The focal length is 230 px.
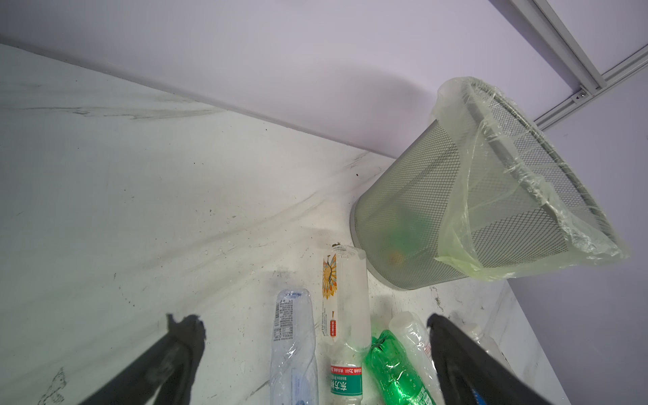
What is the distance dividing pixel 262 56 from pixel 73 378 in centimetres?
47.2

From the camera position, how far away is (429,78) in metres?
0.514

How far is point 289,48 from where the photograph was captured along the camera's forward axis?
41.9 centimetres

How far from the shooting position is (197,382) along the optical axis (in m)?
0.252

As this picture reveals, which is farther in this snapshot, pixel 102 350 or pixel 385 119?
pixel 385 119

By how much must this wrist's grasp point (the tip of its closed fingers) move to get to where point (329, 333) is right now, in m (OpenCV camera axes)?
(0.014, 0.121, 0.214)

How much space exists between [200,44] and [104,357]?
16.83 inches

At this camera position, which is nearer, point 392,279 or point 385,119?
point 392,279

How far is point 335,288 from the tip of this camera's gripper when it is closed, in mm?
243

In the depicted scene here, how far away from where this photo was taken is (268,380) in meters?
0.285

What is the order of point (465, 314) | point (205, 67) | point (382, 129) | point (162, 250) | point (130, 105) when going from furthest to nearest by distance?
1. point (382, 129)
2. point (465, 314)
3. point (205, 67)
4. point (130, 105)
5. point (162, 250)

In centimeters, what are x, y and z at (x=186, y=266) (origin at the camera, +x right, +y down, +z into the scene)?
(-17.4, 8.3, 29.9)

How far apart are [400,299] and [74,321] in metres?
0.465

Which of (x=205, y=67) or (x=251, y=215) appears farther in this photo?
(x=205, y=67)

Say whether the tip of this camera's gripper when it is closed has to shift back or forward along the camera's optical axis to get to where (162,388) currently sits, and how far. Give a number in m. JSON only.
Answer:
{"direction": "back", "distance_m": 0.019}

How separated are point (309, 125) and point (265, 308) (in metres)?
0.406

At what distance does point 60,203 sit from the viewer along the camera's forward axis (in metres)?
0.268

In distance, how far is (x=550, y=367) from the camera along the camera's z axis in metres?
0.572

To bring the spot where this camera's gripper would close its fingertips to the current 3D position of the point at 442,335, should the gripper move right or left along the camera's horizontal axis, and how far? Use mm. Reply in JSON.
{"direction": "right", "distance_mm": 47}

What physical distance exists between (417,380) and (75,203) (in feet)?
1.617

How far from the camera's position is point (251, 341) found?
0.970ft

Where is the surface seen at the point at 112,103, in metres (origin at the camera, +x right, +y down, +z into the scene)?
(-0.323, -0.139, 0.356)

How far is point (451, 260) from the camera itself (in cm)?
30.5

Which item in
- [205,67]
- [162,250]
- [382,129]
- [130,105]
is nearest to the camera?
[162,250]

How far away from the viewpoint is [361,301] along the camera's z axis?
1.076 ft

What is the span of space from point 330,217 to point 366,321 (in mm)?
193

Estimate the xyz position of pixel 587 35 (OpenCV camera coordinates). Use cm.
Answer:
(56.8, -32.3, 48.1)
